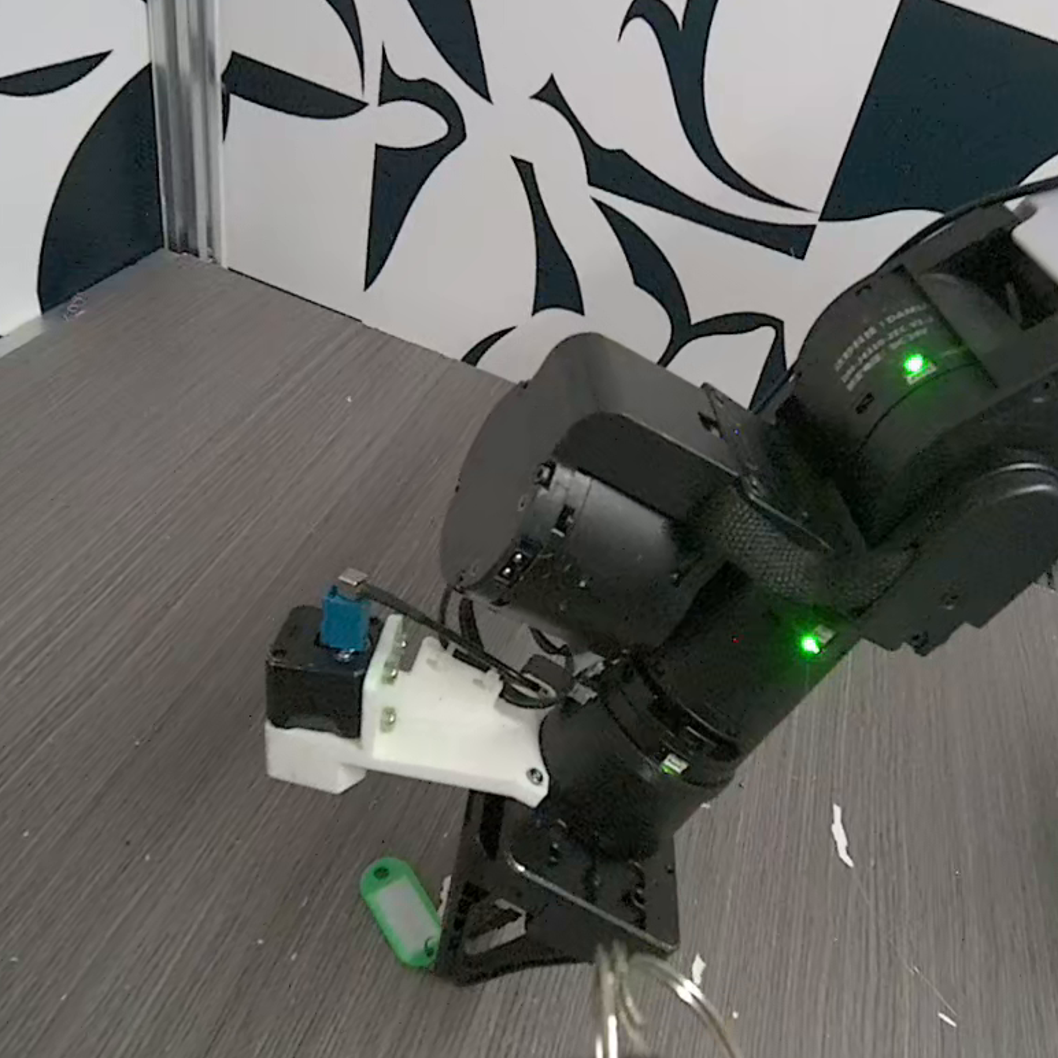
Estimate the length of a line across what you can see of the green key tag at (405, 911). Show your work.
Physical size ≈ 4.5 cm
Opposite edges: (376, 862), (434, 959)
Size in the image = √((434 − 376)² + (959 − 862)²) = 113 px
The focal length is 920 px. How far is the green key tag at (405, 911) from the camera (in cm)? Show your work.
Distance from the camera = focal length × physical size / size in the image = 920 × 4.5 / 113 = 36.6 cm
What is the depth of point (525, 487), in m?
0.22
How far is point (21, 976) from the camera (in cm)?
32.7
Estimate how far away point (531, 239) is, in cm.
69.8
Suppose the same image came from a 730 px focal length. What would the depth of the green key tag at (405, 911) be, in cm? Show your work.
Distance from the camera = focal length × physical size / size in the image = 730 × 4.5 / 113 = 29.1 cm
